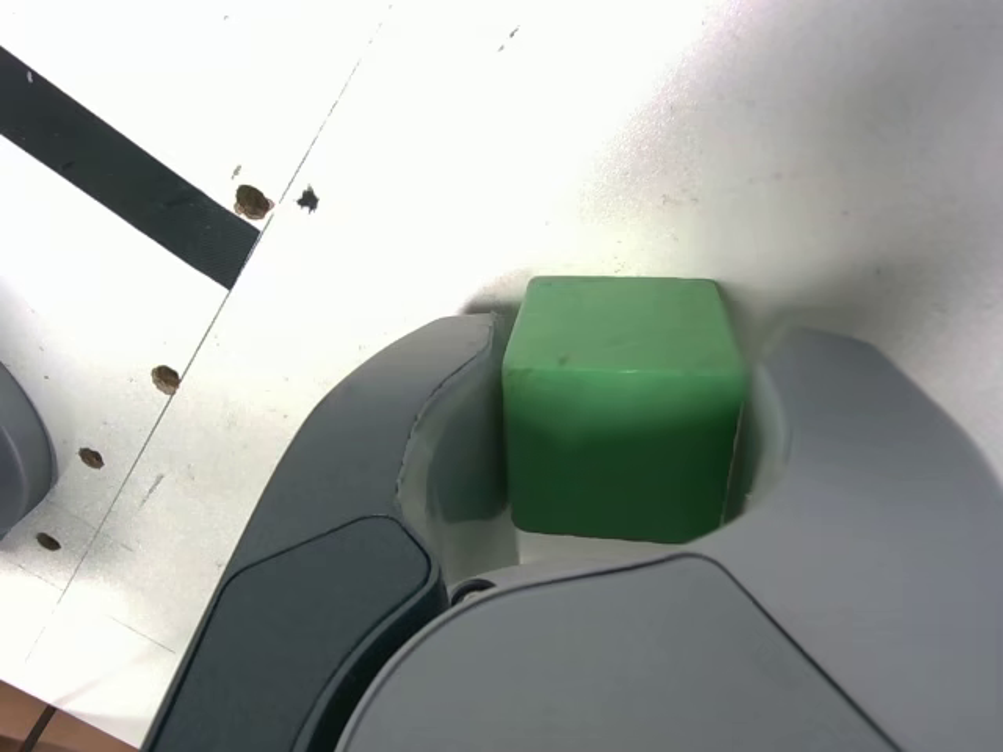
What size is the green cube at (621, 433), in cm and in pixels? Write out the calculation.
True size ≈ 5.4 cm
Endpoints: (616, 538), (630, 278)
Apparent size = sqrt((630 - 616)^2 + (538 - 278)^2) = 260 px
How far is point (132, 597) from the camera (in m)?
0.24
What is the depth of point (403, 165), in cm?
13.0
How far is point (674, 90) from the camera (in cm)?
11.4
